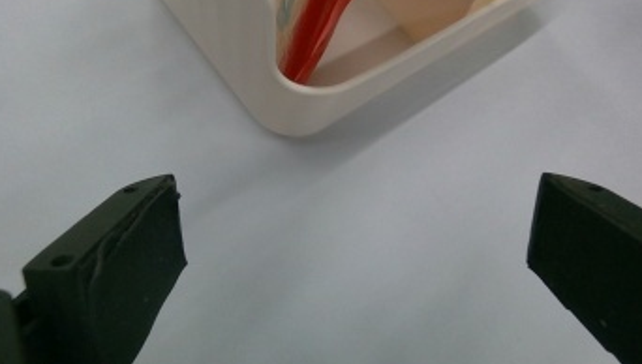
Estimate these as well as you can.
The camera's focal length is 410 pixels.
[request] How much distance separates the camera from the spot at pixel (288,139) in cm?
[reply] 18.9
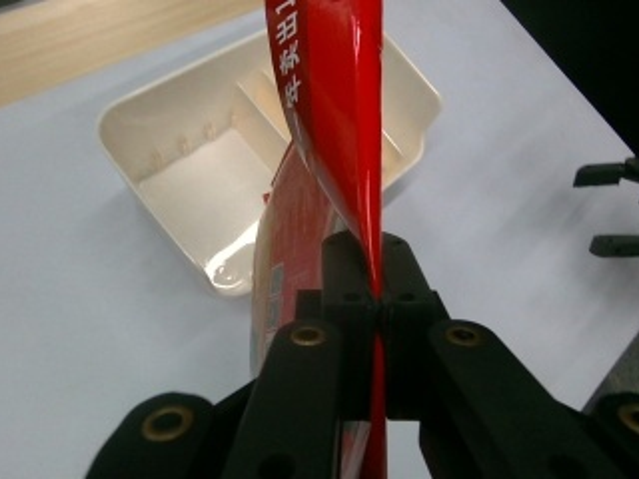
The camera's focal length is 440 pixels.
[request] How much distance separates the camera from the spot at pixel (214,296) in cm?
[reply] 33.9
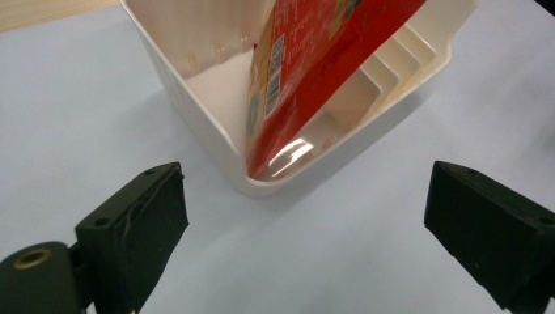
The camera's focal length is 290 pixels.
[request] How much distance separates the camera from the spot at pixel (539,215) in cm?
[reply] 6.5
